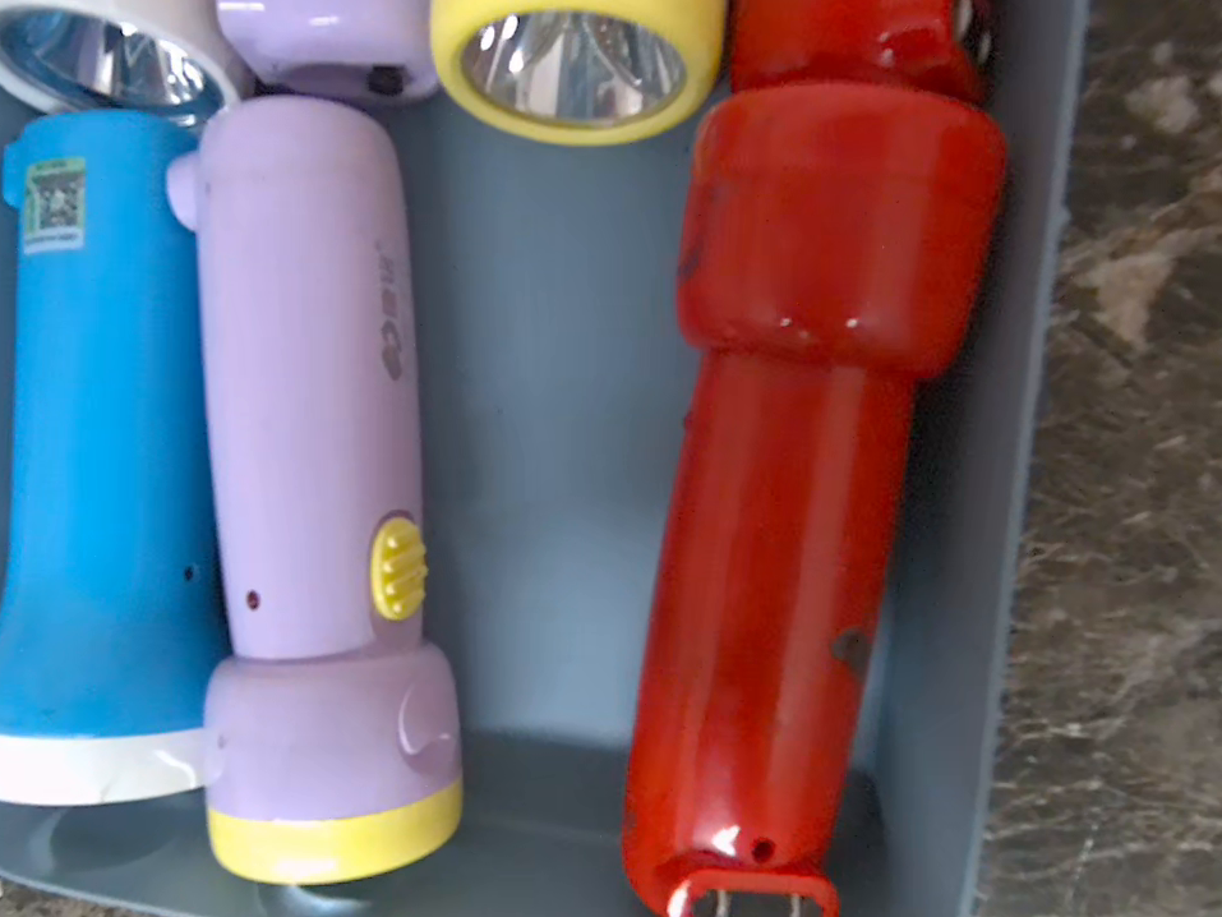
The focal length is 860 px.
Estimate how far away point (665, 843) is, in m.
0.138
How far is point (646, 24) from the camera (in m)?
0.125
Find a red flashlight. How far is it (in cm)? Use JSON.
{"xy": [849, 175], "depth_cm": 11.9}
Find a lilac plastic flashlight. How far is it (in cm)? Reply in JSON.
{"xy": [330, 696], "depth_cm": 14.3}
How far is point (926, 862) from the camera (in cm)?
13.8
